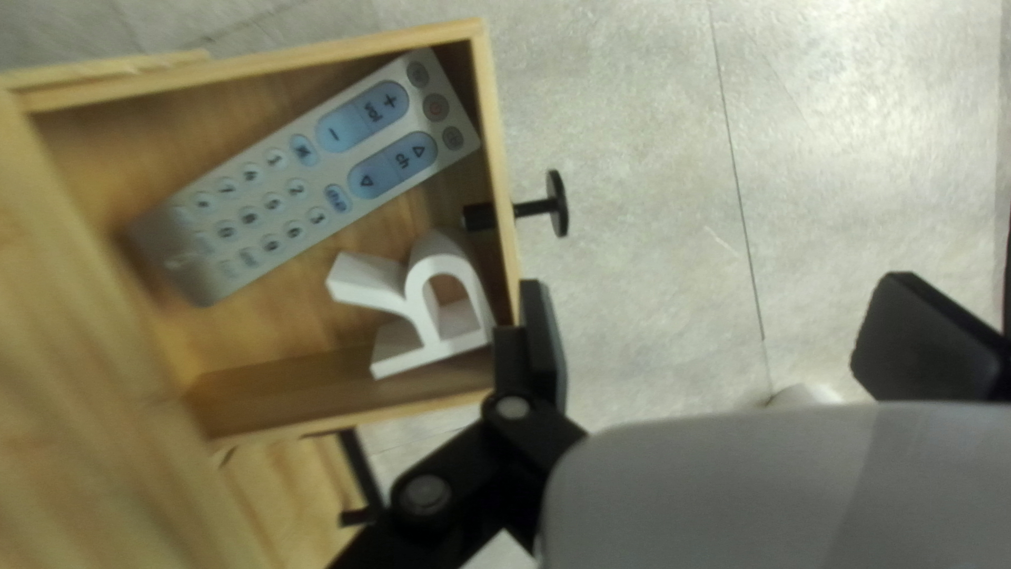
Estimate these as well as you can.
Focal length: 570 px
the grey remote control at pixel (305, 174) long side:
15.1 cm
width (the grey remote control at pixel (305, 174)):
4.7 cm
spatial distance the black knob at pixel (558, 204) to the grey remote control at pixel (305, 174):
10.8 cm
